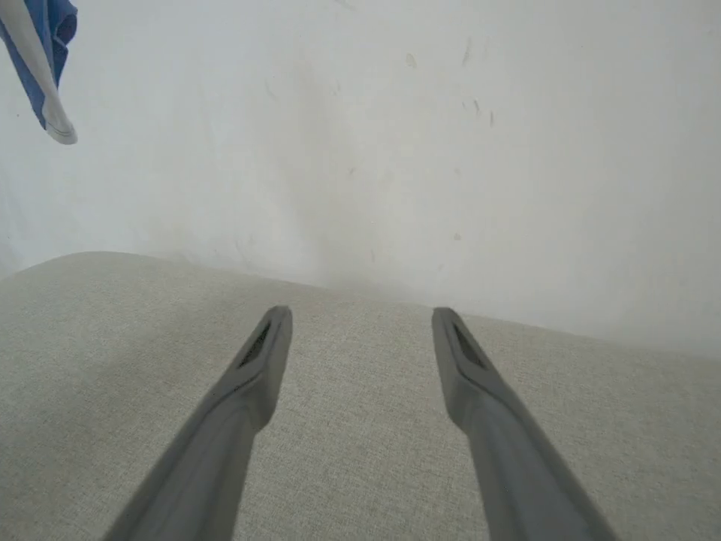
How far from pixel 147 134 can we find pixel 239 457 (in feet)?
2.328

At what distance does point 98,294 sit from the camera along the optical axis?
461 mm

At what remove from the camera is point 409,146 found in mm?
474

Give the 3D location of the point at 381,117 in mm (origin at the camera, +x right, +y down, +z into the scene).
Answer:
(27, -194, 469)

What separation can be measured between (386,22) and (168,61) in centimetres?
34.7

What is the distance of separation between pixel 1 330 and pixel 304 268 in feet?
1.280

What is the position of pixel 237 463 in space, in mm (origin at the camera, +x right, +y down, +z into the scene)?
(-24, 37, 71)

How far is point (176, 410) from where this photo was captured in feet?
0.930

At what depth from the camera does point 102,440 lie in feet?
0.853

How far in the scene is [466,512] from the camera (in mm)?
215

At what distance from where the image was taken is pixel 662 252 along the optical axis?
0.421 m

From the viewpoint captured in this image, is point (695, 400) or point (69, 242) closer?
point (695, 400)

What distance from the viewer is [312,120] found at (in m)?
0.507

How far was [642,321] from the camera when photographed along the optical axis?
46.4 centimetres

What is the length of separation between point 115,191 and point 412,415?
2.461 feet

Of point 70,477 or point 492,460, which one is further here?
point 70,477
